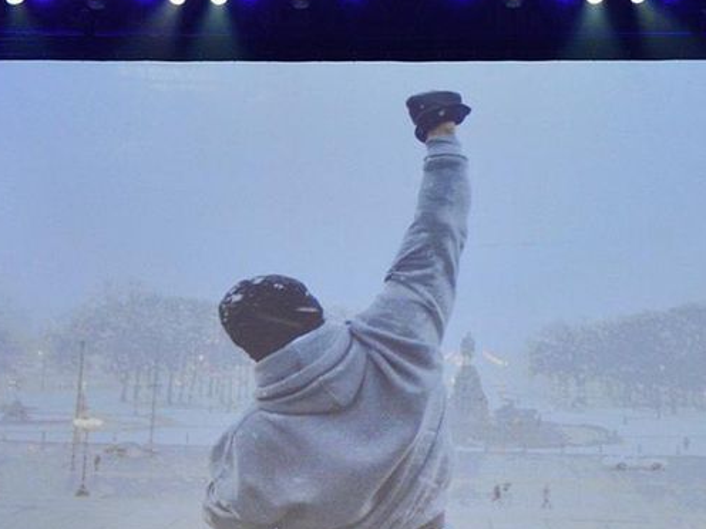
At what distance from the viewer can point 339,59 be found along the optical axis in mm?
14453

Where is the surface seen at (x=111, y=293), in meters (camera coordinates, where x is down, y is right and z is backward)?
(0.29, -2.34, -13.91)

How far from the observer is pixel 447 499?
13232 millimetres

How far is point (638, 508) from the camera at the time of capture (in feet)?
43.4

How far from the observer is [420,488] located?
13.3 m

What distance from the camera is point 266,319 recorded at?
1377 cm

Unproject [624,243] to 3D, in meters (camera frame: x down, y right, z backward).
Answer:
(-0.20, 2.62, -13.81)

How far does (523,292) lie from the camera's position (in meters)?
13.7

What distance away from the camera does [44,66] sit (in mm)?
14552

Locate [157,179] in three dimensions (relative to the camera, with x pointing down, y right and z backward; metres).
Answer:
(-0.83, -1.92, -14.15)

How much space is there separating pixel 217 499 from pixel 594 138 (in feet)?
16.6

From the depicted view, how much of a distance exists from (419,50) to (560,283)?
2.88 metres

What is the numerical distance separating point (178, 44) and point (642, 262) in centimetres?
514

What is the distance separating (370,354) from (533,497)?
203cm

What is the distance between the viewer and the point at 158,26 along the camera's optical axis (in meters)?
14.7

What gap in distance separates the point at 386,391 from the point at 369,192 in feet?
6.45

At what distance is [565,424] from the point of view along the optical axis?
528 inches

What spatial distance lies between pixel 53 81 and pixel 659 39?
20.1 ft
